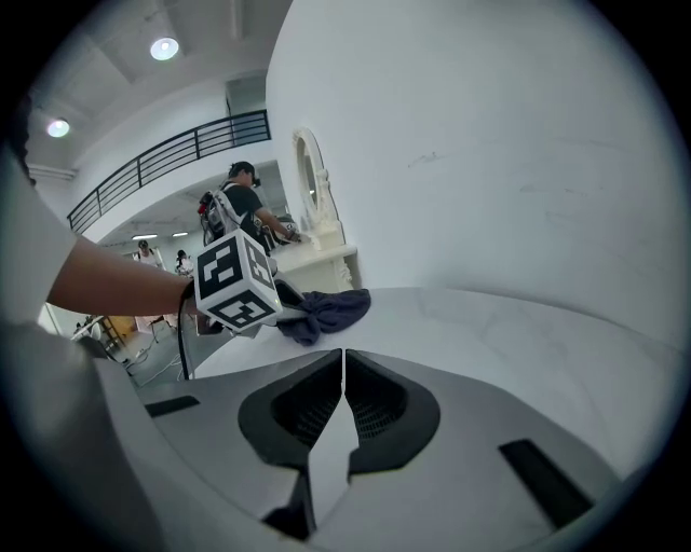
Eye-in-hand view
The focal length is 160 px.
Operator: Say which is more distant from the camera: the cloth at pixel (326, 309) or point (459, 355).
Robot: the cloth at pixel (326, 309)
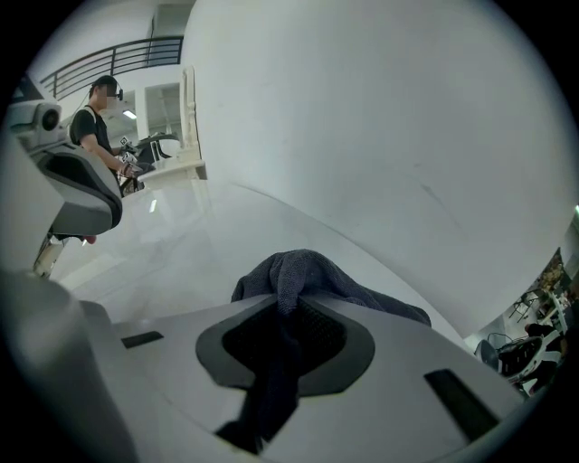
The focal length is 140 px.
Operator: Say which is more distant from the camera: point (310, 182) or the cloth at pixel (312, 271).
Robot: point (310, 182)
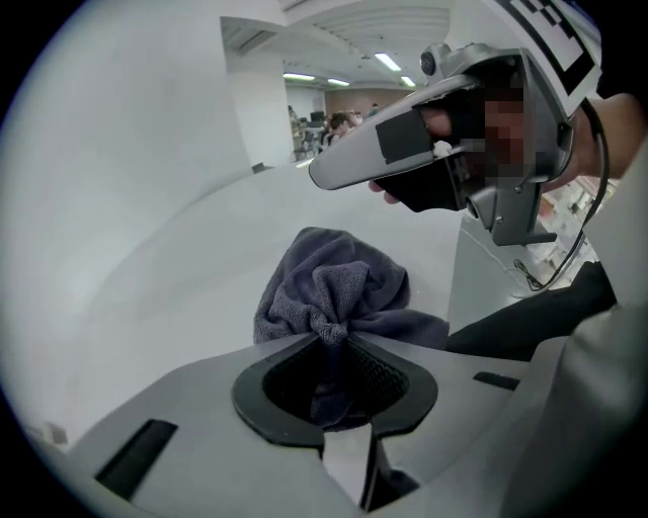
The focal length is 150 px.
Operator: Say which is more distant from the camera: the cloth at pixel (334, 278) or point (267, 126).
Robot: point (267, 126)
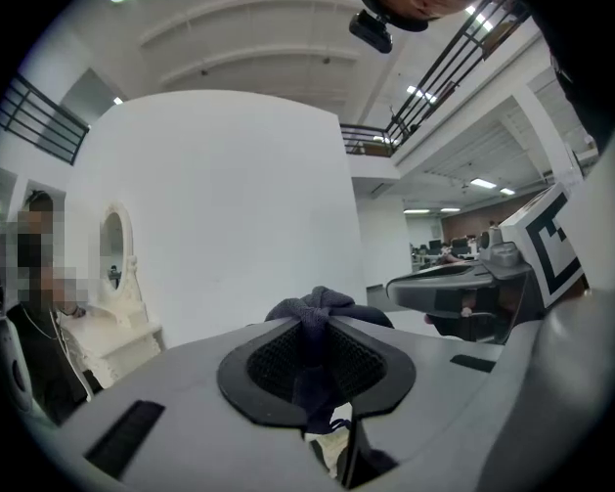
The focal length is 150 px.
Operator: Say which is more distant from the camera: point (257, 152) or the cloth at pixel (315, 313).
Robot: point (257, 152)
